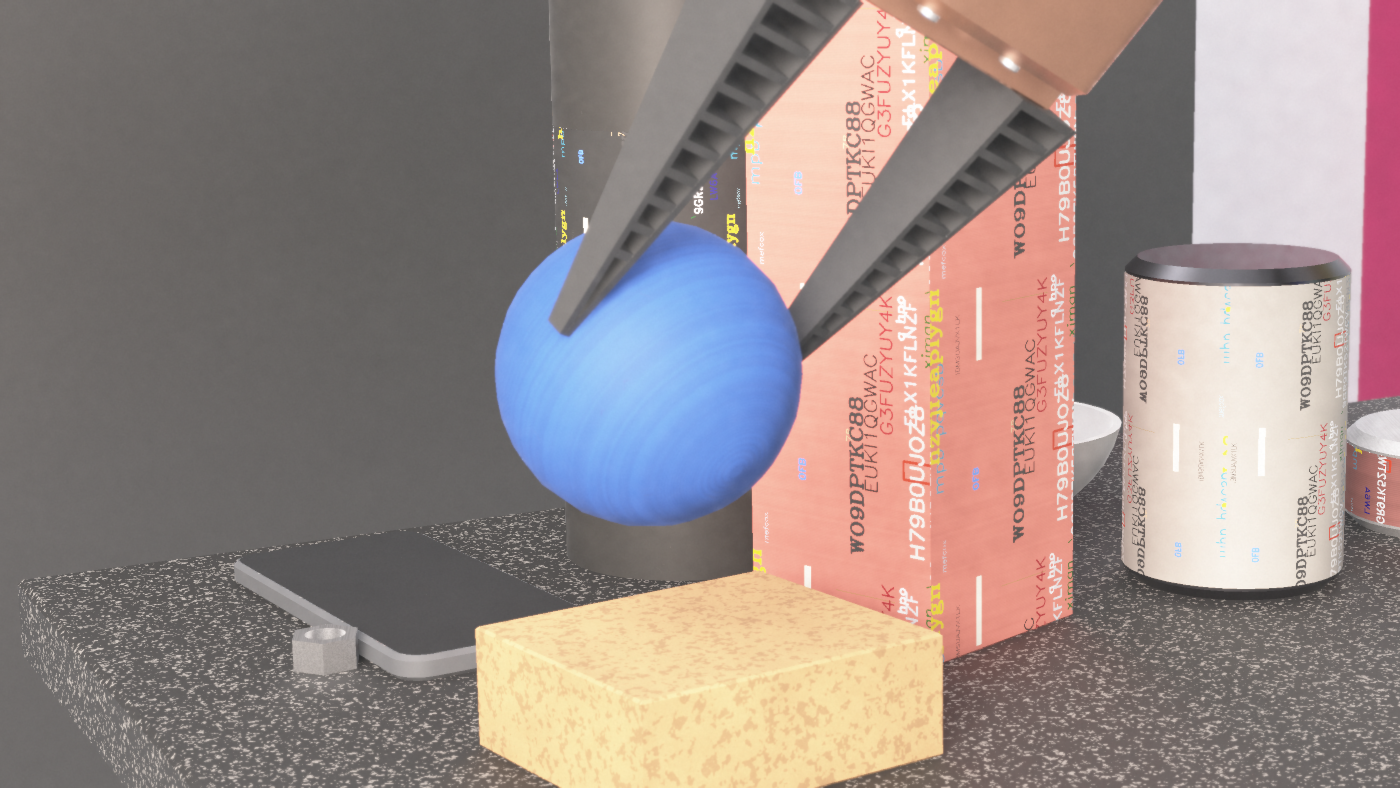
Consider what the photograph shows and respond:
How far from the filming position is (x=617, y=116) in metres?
0.81

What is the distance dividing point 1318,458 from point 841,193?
0.625 ft

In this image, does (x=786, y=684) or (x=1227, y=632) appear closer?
(x=786, y=684)

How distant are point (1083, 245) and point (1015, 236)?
54.5cm

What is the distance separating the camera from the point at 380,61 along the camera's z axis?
3.569 feet

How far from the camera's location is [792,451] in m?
0.76

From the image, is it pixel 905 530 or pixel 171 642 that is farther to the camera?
pixel 171 642

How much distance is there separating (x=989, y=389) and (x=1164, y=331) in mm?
85

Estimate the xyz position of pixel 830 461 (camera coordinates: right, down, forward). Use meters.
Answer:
(0.040, 0.021, 0.749)

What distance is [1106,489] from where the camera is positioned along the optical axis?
960 millimetres

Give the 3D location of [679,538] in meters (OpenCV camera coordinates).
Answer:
(-0.007, 0.050, 0.837)

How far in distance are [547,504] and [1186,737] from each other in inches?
21.07

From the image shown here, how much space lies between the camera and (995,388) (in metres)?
0.74

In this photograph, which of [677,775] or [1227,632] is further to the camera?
[1227,632]

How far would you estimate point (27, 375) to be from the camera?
40.96 inches

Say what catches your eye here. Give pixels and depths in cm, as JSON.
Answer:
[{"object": "box", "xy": [711, 689], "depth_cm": 60.9}, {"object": "ball", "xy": [653, 382], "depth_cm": 49.5}]

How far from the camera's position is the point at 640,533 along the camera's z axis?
839 mm

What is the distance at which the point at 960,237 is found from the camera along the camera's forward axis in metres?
0.72
